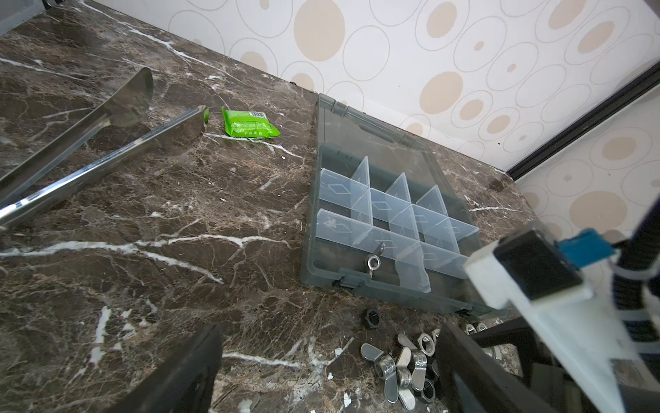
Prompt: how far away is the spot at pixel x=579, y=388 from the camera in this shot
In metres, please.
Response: The depth is 0.123 m.

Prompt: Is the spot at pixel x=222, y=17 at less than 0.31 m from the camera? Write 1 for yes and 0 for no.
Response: 0

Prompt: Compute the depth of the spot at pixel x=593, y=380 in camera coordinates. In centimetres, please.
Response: Depth: 11.1 cm.

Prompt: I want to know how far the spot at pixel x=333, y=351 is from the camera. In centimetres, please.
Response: 25.0 cm, roughly.

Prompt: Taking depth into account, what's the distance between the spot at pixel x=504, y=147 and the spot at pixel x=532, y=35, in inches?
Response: 12.1 in

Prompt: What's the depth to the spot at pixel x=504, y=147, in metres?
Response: 0.732 m.

